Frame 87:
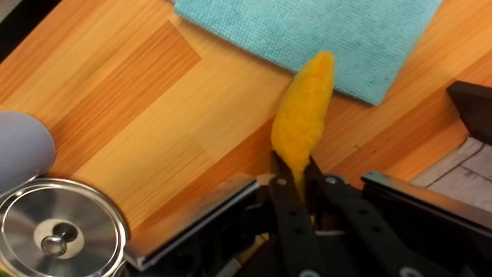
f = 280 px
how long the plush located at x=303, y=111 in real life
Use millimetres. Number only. 65
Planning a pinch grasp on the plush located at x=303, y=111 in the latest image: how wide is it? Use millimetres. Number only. 29
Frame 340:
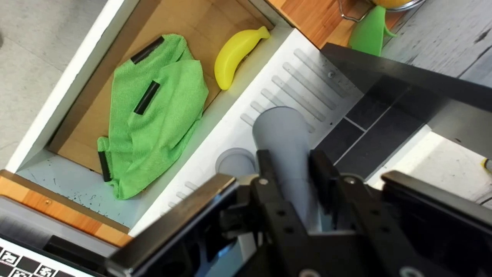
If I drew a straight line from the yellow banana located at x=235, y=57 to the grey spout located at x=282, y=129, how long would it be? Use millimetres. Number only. 226
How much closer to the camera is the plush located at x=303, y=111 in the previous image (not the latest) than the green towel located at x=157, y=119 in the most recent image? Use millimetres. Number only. 222
